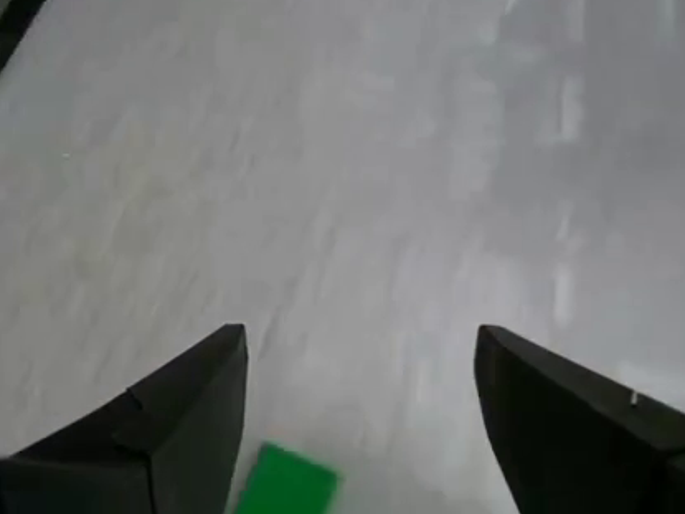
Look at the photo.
### Estimate the distance between the camera and the point at (x=253, y=68).
around 27.6 cm

### Need to know if the point at (x=628, y=359) is further from the camera than the point at (x=269, y=139). Reply YES or NO.
NO

### camera to the point at (x=596, y=321) distance pls
around 22.3 cm

### Which one is closer up, the point at (x=231, y=103) or the point at (x=472, y=270)?
the point at (x=472, y=270)

